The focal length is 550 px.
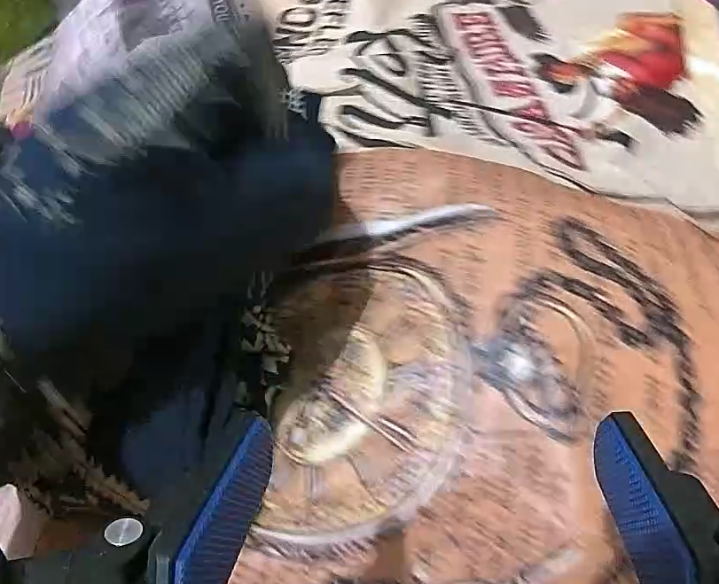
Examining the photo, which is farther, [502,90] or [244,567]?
[502,90]

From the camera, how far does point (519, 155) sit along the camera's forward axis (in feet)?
1.030

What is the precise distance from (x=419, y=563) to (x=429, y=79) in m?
0.348

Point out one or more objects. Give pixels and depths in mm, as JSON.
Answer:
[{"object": "pillow", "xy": [517, 25], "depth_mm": 454}, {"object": "bed", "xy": [622, 370], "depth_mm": 186}, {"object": "printed bedspread", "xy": [534, 318], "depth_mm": 199}]

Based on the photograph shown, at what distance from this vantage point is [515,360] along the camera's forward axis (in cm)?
19.2

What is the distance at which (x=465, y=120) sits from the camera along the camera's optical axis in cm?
36.1

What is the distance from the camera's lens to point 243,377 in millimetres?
208

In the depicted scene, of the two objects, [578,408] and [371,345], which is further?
[371,345]

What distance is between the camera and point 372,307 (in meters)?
0.225

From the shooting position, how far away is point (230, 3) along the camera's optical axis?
52.0cm

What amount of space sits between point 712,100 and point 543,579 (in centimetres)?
44.2

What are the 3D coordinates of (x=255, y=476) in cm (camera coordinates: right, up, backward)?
(-2.1, -3.6, -10.3)

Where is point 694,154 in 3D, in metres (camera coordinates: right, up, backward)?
(0.252, 0.106, -0.349)

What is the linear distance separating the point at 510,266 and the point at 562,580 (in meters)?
0.124

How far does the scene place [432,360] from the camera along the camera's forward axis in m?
0.201

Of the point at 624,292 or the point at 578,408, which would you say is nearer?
the point at 578,408

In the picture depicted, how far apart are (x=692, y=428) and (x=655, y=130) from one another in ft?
0.905

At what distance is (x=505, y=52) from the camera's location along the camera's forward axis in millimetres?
432
